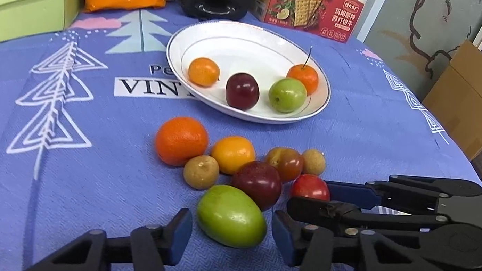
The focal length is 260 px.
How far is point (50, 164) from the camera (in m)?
0.16
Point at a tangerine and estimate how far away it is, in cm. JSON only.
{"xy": [182, 138], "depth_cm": 18.1}
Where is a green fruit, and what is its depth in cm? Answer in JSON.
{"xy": [229, 216], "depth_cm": 14.3}
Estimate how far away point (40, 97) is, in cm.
20.0
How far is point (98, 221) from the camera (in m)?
0.15
